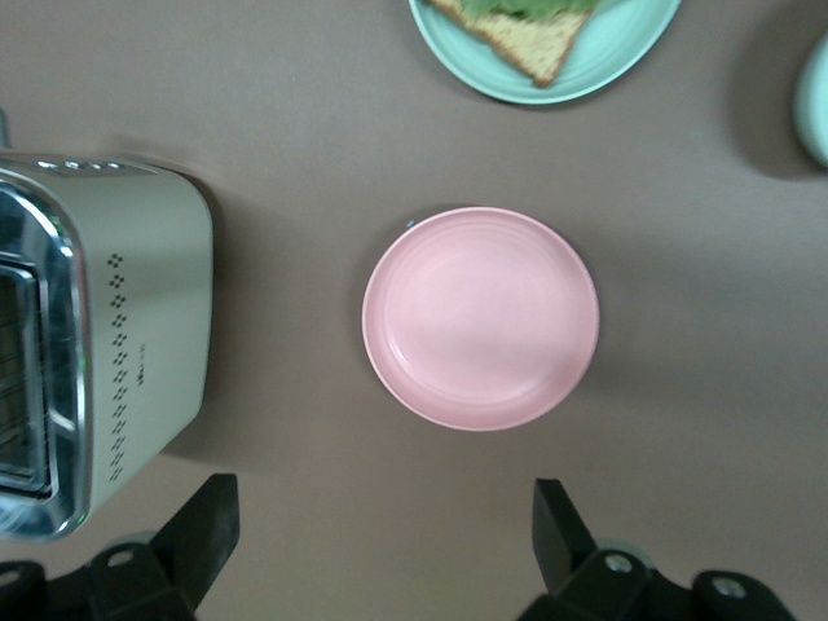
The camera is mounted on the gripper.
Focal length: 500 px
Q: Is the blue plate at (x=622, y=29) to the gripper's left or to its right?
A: right
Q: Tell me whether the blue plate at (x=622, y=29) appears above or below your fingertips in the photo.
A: above
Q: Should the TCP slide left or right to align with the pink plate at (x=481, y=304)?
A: right
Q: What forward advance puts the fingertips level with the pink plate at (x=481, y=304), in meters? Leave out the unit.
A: 0.283
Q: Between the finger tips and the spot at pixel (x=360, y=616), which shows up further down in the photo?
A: the spot at pixel (x=360, y=616)
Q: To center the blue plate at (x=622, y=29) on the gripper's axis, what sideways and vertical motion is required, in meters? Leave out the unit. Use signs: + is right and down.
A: (0.161, -0.255)
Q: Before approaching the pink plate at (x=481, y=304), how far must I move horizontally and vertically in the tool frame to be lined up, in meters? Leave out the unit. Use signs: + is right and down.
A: (0.066, -0.048)
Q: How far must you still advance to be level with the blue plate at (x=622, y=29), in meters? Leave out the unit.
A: 0.226
